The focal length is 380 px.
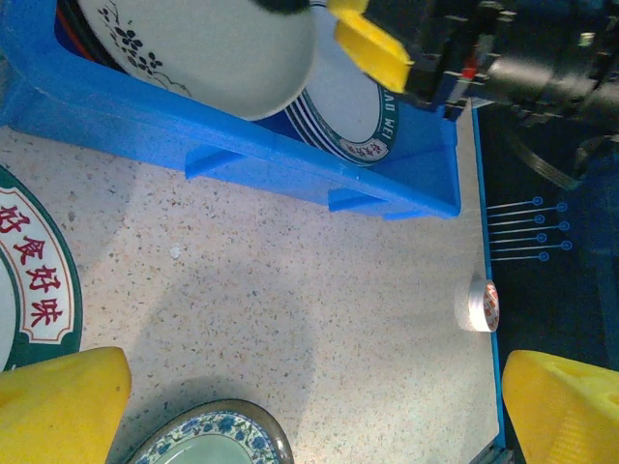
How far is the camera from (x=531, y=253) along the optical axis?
2.397 feet

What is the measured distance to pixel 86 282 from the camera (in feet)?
0.667

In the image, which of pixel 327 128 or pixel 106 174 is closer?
pixel 106 174

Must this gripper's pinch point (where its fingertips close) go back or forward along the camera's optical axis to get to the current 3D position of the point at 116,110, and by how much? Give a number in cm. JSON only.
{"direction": "forward", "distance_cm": 4.2}

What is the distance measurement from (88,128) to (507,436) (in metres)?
0.849

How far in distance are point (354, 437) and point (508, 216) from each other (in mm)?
592

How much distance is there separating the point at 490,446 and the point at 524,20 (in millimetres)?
714

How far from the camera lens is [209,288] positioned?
26.1 centimetres

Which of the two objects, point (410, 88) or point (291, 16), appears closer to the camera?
point (410, 88)

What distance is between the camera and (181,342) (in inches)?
9.45

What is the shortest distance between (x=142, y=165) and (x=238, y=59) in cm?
9.6

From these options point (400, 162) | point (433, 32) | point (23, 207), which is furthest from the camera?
point (400, 162)

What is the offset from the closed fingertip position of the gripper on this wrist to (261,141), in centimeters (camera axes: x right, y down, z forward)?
(-2.4, -7.7, 8.6)

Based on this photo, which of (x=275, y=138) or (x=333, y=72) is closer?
(x=275, y=138)

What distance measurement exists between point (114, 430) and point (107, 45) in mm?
185

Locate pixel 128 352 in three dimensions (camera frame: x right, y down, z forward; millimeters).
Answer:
(-104, 70, 215)

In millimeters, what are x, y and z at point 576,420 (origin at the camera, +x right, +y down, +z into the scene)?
(49, 34, 68)

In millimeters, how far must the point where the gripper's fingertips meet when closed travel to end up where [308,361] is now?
245

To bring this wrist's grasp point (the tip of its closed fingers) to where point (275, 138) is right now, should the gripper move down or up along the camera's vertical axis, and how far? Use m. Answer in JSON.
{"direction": "up", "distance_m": 0.080}

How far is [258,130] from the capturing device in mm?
177

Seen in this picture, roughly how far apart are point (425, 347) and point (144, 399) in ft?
1.228

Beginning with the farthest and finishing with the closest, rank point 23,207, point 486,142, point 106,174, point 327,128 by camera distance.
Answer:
1. point 486,142
2. point 327,128
3. point 106,174
4. point 23,207

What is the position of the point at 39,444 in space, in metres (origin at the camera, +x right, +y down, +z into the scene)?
(-0.048, 0.037, 0.066)

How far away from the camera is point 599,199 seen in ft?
2.197

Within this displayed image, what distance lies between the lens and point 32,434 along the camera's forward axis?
0.210ft

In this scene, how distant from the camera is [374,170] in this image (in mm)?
421

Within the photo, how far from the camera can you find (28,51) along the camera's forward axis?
112mm
